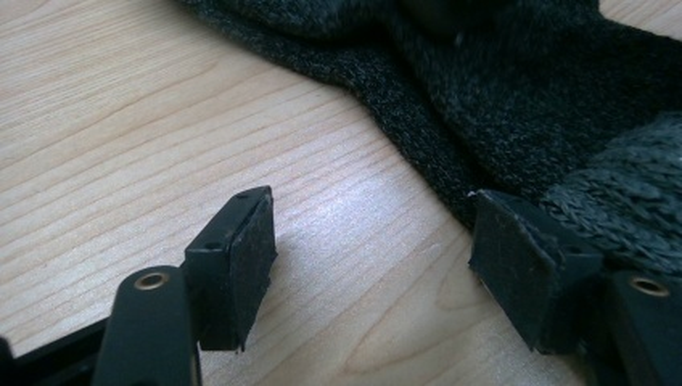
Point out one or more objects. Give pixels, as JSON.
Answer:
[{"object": "ribbed cuff", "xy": [636, 211]}]

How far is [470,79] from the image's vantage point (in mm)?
108
